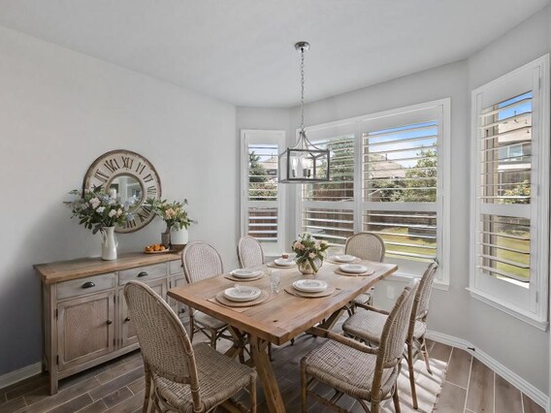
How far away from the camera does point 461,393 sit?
7.07 feet

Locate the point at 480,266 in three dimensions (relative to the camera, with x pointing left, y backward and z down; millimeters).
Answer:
(-1900, -2582, 551)

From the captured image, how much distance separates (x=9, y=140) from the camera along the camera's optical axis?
2.46 meters

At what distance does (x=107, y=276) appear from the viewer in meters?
2.56

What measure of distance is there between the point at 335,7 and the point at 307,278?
2081mm

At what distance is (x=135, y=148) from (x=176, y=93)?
34.6 inches

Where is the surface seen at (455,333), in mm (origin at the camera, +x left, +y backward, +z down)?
(-1841, -2864, 1302)

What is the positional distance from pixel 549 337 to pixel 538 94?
1786 mm

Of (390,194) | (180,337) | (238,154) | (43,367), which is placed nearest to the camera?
(180,337)

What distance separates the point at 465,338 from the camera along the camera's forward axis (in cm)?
279

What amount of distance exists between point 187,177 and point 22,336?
215cm

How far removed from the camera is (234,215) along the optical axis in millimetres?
4258

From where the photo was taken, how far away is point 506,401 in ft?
6.74

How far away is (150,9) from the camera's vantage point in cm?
213

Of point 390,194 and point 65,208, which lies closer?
point 65,208

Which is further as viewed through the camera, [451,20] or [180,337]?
[451,20]

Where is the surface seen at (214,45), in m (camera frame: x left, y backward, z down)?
(0.53, -2.60, -1.44)

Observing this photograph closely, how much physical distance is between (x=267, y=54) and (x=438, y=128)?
6.26 ft

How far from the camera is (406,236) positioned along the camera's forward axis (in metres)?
3.19

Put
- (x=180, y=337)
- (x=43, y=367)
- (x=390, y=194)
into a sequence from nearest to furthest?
(x=180, y=337)
(x=43, y=367)
(x=390, y=194)

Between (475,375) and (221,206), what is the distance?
3.33 metres

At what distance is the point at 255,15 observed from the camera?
2161 mm
